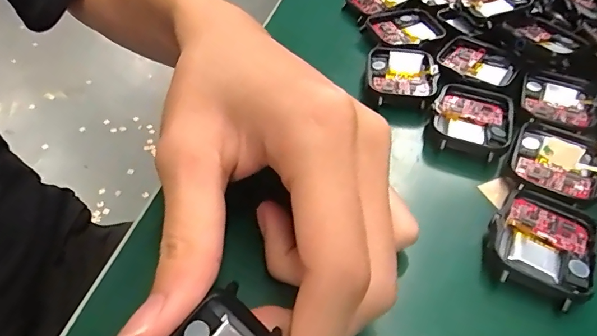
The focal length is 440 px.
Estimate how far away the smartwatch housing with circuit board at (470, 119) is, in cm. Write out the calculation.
Edges: (430, 113), (512, 132)
Physical size ≈ 4.2 cm
Size in pixels = √((512 - 430)² + (132 - 113)²) = 84 px
Distance from the camera = focal length × physical size / size in pixels = 440 × 4.2 / 84 = 22.0 cm
